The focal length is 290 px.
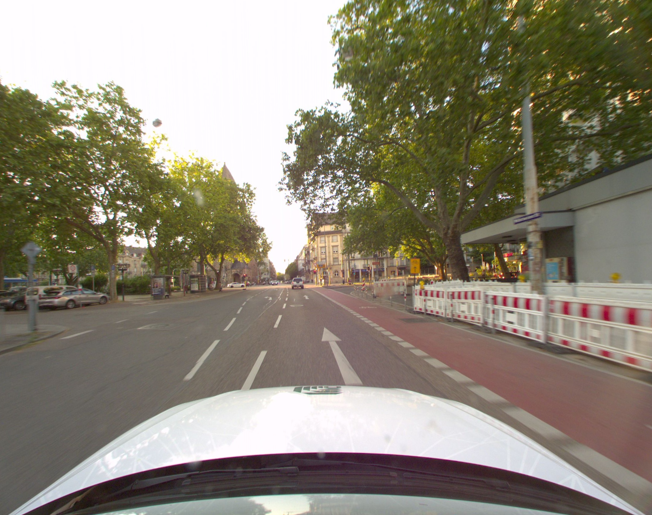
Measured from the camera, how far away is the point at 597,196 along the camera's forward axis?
10.1m

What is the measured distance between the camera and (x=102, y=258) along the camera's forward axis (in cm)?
7004

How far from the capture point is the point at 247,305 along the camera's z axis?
16.8 metres

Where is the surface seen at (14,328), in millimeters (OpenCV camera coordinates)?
(-11664, 2614, 10249)

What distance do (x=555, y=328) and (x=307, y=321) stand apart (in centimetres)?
671

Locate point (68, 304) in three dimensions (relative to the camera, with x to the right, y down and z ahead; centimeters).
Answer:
(-1881, 339, 2023)

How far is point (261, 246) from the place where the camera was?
57.8 m

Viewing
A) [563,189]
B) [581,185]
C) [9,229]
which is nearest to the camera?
[581,185]

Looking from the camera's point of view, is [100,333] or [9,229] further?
[9,229]

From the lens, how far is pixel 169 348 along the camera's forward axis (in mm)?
6307

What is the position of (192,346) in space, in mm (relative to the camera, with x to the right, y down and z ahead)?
(-3086, 2029, 6450)

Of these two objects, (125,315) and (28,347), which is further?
(125,315)

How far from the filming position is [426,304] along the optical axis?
11.8 meters

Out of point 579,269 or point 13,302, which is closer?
point 579,269

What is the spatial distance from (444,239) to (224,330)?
14.3 meters

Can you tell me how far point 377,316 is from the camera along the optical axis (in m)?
11.1

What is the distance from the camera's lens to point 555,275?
37.9ft

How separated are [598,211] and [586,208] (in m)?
0.48

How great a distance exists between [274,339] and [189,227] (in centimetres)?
2761

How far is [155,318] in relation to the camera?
39.0 feet

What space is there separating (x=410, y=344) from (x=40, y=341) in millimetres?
9707

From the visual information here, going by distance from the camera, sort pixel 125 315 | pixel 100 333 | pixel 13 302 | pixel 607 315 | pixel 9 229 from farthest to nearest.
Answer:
pixel 9 229, pixel 13 302, pixel 125 315, pixel 100 333, pixel 607 315

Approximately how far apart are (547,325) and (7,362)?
11.2m
